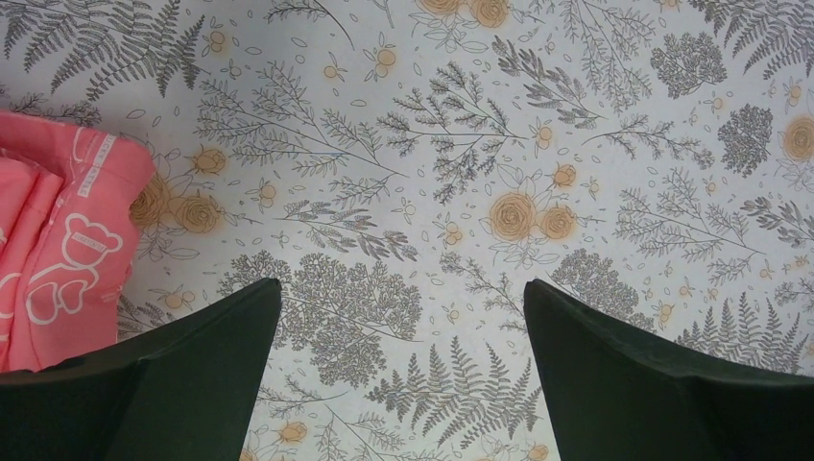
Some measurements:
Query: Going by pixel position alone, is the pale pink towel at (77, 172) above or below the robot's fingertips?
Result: In the image, the pale pink towel at (77, 172) is above the robot's fingertips.
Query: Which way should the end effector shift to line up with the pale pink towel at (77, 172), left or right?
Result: My answer: left.
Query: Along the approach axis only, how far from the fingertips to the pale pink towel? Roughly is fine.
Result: 4 in in the pointing direction.
